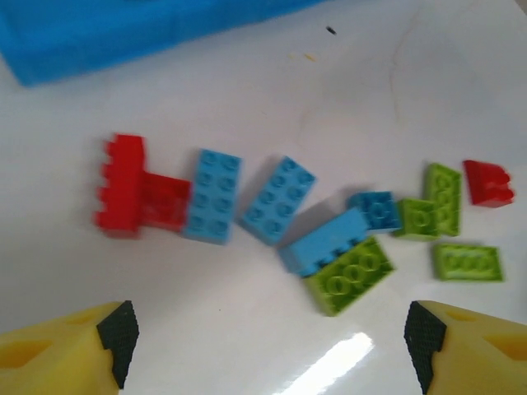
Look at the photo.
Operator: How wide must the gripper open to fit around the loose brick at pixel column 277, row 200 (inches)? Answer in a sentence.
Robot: The width of the loose brick at pixel column 277, row 200 is 1.2 inches.
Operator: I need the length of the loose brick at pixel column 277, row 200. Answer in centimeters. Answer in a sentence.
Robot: From one end to the other, the loose brick at pixel column 277, row 200 is roughly 6.4 centimeters.
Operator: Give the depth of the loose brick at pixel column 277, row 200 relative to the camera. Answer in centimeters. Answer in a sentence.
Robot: The z-distance from the camera to the loose brick at pixel column 277, row 200 is 23.9 centimeters.
